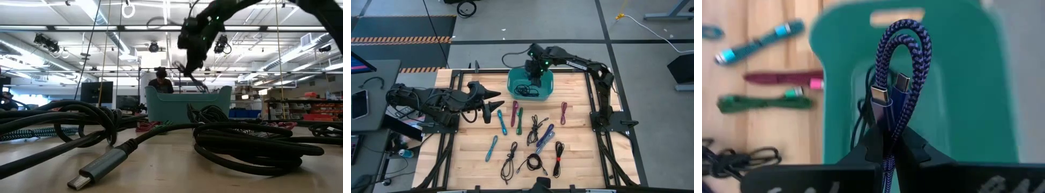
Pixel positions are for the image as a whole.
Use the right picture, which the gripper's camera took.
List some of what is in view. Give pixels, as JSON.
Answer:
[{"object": "folded blue-purple braided cable", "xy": [918, 64]}]

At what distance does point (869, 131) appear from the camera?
0.087 meters

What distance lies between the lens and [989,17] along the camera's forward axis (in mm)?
169

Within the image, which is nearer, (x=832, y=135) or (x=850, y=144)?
(x=832, y=135)

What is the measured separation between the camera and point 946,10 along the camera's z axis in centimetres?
18.5

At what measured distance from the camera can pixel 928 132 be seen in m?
0.262

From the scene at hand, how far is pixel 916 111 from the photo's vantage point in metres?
0.269

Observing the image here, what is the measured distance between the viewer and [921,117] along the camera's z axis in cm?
26.6

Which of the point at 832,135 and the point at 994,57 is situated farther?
the point at 832,135

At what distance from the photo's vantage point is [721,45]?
32.1 cm

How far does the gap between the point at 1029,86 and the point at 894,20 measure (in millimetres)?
234

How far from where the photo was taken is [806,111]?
287 mm

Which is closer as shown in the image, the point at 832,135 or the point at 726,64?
the point at 832,135

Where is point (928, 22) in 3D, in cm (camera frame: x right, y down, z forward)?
(6.6, -8.7, 20.3)

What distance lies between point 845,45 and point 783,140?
0.187 meters

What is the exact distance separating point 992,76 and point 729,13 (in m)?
0.446

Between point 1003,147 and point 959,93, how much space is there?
0.088m

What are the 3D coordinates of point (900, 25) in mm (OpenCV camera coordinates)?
(12, -32, 78)
